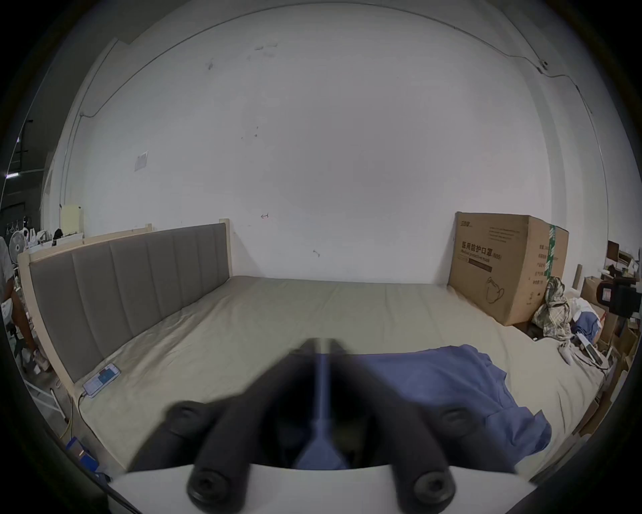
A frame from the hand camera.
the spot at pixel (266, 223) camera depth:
116.1 cm.
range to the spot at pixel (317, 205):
110.9 cm.
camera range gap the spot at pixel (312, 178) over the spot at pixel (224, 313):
36.3 cm.
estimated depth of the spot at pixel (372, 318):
73.0 cm.
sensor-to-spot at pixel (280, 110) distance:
98.6 cm.
